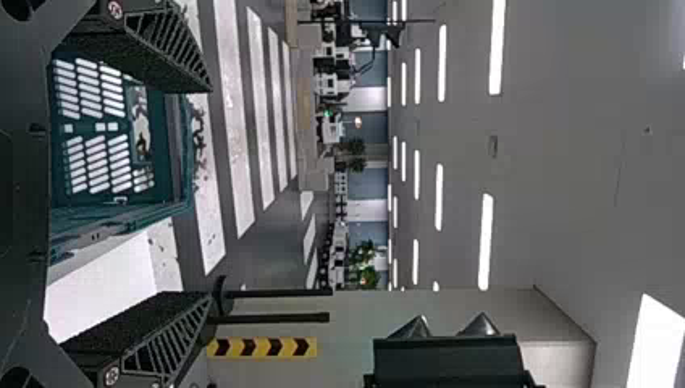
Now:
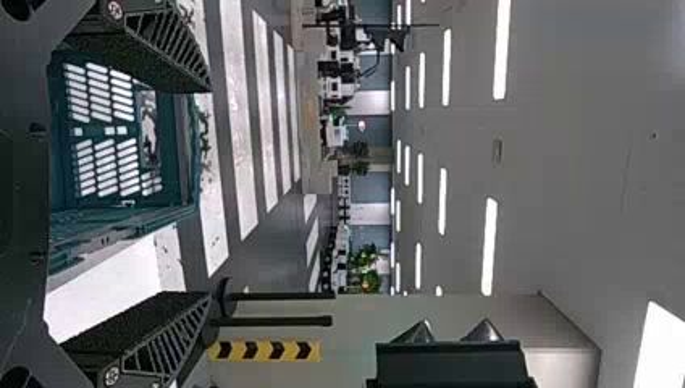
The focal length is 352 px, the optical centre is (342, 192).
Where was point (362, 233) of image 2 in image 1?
[359, 230]
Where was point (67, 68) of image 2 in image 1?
[55, 64]
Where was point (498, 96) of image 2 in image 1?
[494, 91]
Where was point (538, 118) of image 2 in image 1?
[533, 113]
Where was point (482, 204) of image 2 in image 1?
[478, 200]
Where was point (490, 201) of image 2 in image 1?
[486, 196]
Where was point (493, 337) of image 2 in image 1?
[489, 331]
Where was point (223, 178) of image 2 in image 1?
[219, 176]
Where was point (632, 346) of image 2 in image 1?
[626, 338]
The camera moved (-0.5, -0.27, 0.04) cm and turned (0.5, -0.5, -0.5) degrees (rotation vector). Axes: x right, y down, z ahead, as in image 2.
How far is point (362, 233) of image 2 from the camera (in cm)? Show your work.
Same point in image 1: (359, 230)
Lens distortion: small
Without the rotation = (359, 230) rotated by (-0.5, 0.5, 0.5) degrees = (362, 233)
Disparity in x = 362 - 362 = 0 px, too small to triangulate
Depth ≈ 1262.9 cm
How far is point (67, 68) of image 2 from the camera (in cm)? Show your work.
Same point in image 1: (55, 64)
Lens distortion: small
Without the rotation = (55, 64) rotated by (-0.5, 0.5, 0.5) degrees = (62, 66)
Disparity in x = 62 - 67 = -5 px, too small to triangulate
Depth ≈ 40.4 cm
